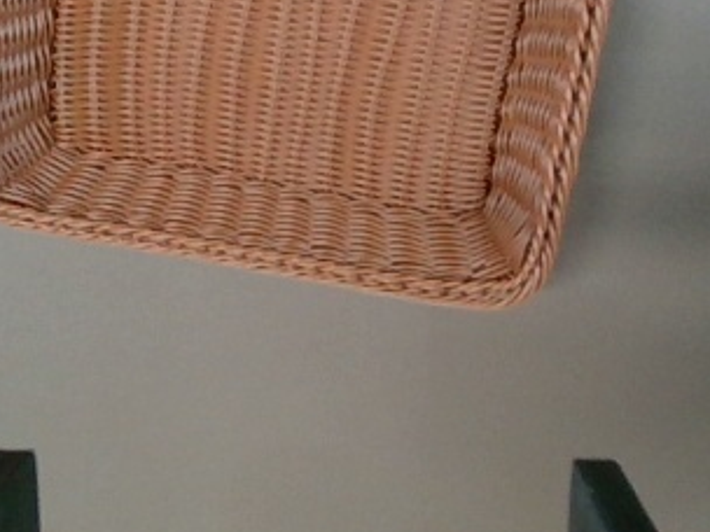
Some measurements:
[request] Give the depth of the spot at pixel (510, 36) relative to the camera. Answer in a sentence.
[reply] The camera is 0.516 m from the spot at pixel (510, 36).
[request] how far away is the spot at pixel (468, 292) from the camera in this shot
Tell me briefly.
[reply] Roughly 0.513 m.
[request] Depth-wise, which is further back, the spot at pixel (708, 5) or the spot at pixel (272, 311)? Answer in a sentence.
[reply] The spot at pixel (272, 311) is the more distant one.
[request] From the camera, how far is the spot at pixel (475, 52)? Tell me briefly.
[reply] 0.520 m.
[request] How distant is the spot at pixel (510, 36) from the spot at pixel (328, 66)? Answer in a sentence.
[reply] It comes to 0.108 m.
